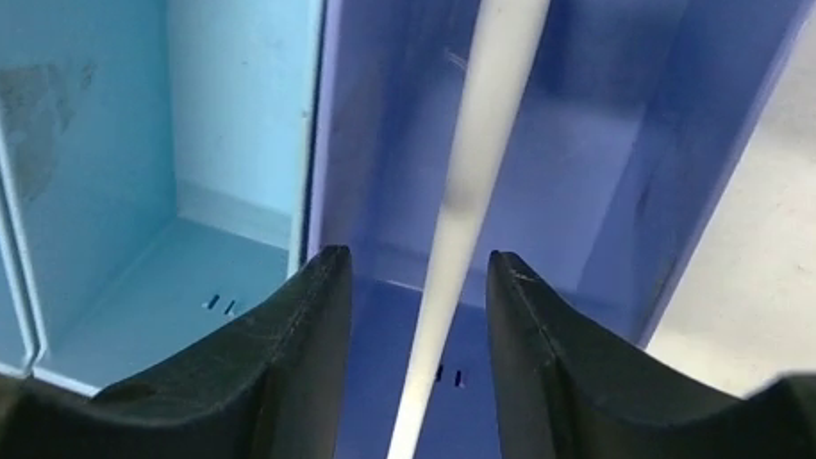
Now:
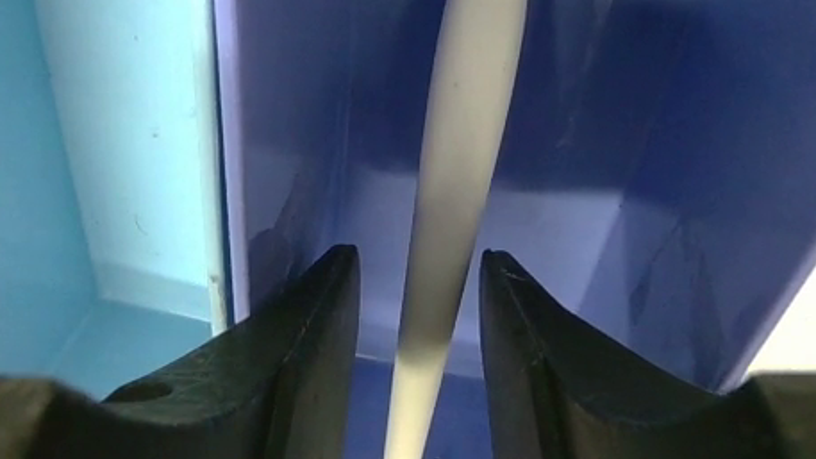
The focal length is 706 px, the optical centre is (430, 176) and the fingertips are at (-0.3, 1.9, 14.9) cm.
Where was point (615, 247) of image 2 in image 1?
[632, 167]
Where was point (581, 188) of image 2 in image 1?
[606, 115]
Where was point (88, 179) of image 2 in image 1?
[183, 101]
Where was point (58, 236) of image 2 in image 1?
[153, 147]
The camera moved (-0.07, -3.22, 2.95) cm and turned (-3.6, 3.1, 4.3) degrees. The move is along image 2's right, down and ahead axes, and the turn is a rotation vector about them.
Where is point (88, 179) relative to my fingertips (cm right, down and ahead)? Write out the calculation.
Match in image 1: (183, 101)
Lens distortion: small
With the camera's turn undone = (183, 101) rotated by (3.6, -3.1, -4.3) degrees = (130, 75)
Shift in y = 75 - 179 = -104 px
Pixels from centre = 75 - 176 = -101 px
Depth = (focal length * move down - pixels from centre * move ahead) / shift = (706 * (-3.22) - (-101) * 2.95) / (-104) = (-2273.32 - (-297.95)) / (-104) = -1975.37 / (-104) = 19.0 cm
Right of the camera = (x - centre x) * depth / focal length = (88 - 430) * 19.0 / 706 = -9.2 cm
Down from the camera = (y - centre y) * depth / focal length = (179 - 176) * 19.0 / 706 = 0.1 cm
From the fingertips = (right, down, depth) - fingertips = (-9.2, 0.1, 19.0) - (-0.3, 1.9, 14.9) = (-8.9, -1.8, 4.1) cm
If I closed now, would that point be between the fingertips? no
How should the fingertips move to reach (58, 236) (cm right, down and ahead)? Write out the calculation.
Match in image 1: (153, 147)
Lens distortion: small
With the camera's turn undone = (153, 147) rotated by (3.6, -3.1, -4.3) degrees = (104, 124)
Shift in y = 124 - 236 = -112 px
Pixels from centre = 124 - 176 = -52 px
Depth = (focal length * move down - pixels from centre * move ahead) / shift = (706 * (-3.22) - (-52) * 2.95) / (-112) = (-2273.32 - (-153.4)) / (-112) = -2119.92 / (-112) = 18.9 cm
Right of the camera = (x - centre x) * depth / focal length = (58 - 430) * 18.9 / 706 = -10.0 cm
Down from the camera = (y - centre y) * depth / focal length = (236 - 176) * 18.9 / 706 = 1.6 cm
From the fingertips = (right, down, depth) - fingertips = (-10.0, 1.6, 18.9) - (-0.3, 1.9, 14.9) = (-9.7, -0.3, 4.0) cm
If I closed now, would that point be between the fingertips? no
